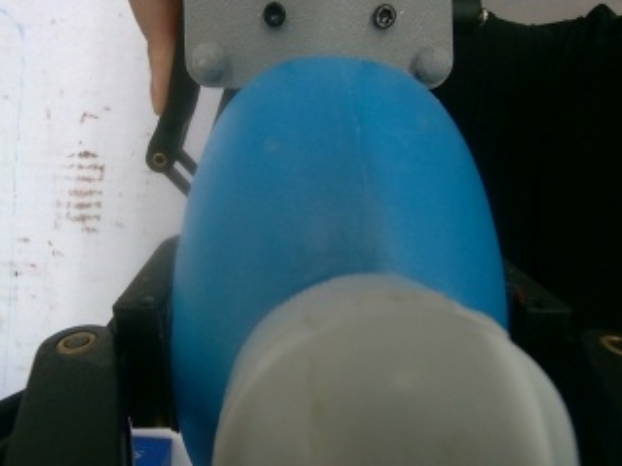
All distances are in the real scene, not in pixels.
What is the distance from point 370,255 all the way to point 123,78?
359 mm

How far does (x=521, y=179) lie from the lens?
447mm

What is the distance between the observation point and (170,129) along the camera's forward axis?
0.139 meters

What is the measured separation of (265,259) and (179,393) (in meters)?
0.035

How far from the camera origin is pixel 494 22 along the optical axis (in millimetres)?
492

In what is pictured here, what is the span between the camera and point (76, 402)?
0.063 m

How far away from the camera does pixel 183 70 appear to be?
12.9 cm

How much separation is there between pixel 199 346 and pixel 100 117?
34.4cm

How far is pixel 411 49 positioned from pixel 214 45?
1.70 inches

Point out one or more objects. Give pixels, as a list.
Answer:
- blue shoulder (343, 195)
- pale cap (391, 379)

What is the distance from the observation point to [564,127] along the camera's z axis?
42.5 centimetres

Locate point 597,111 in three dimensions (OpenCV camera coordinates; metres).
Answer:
(0.262, -0.112, 0.406)

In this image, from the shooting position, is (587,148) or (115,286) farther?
(587,148)

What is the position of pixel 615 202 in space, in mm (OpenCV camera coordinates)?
(261, -26, 383)

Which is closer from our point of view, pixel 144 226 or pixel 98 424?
pixel 98 424

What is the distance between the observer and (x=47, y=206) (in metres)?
0.355

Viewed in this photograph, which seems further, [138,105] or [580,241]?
[580,241]

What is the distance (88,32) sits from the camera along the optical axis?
13.69 inches
